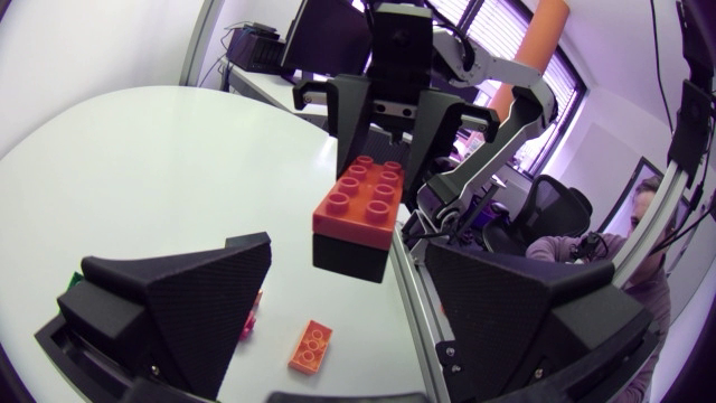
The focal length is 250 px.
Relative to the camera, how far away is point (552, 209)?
1.224m

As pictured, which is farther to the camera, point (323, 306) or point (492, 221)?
point (492, 221)

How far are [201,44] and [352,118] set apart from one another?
0.830 meters

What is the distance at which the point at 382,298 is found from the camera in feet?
1.224

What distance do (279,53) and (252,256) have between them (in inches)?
53.81

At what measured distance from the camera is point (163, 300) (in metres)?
0.043

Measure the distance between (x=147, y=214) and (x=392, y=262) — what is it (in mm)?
428

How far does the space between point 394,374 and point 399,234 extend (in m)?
0.266

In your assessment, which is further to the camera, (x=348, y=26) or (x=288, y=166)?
(x=348, y=26)

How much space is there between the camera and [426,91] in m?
0.155

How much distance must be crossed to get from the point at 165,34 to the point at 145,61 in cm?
14.0

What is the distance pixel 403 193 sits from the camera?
0.124 m

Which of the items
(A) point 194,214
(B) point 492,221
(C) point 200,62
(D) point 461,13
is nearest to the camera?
(A) point 194,214

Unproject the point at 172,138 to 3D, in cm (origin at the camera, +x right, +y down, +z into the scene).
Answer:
(-38.5, -9.7, 46.5)

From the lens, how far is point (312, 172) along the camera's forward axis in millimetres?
608

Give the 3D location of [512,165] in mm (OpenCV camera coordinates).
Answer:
(2086, -212, 2685)

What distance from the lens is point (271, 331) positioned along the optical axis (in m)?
0.255

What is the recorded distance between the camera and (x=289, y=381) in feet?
0.691

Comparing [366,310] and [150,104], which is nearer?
[366,310]

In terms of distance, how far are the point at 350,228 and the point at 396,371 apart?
11.79 inches

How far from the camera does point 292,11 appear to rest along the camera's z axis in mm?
1544

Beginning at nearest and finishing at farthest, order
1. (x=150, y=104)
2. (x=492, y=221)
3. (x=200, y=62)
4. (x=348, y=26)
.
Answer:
(x=150, y=104)
(x=200, y=62)
(x=348, y=26)
(x=492, y=221)

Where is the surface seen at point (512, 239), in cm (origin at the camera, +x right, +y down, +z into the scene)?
(107.1, 36.5, 135.1)
